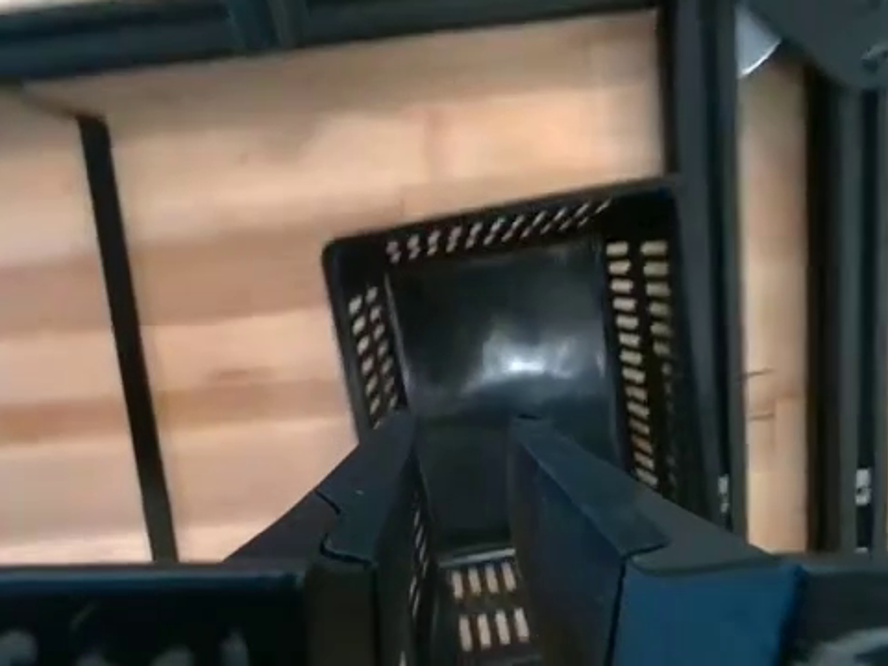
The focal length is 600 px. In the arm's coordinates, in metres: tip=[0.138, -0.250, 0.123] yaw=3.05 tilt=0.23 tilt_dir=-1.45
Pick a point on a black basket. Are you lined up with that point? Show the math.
Black basket: at (511, 315)
Going straight down, the gripper lands at: (447, 337)
Error right in the picture ≈ 0.025 m
Error up in the picture ≈ 0.009 m
Picture right, in the arm's axes = (cos(yaw), sin(yaw)) = (cos(3.05), sin(3.05)) = (-0.996, 0.091)
Picture up, in the arm's axes = (-sin(yaw), cos(yaw)) = (-0.091, -0.996)
Move = error right × picture right + error up × picture up = 0.025 × (-0.996, 0.091) + 0.009 × (-0.091, -0.996) = (-0.026, -0.007) m
Target = tip + move = (0.138, -0.250) + (-0.026, -0.007) = (0.112, -0.257) m
Distance to move = √((-0.026)² + (-0.007)²) = 0.027 m
Lined up (within 0.02 m)? 0.027 ≥ 0.02, so no
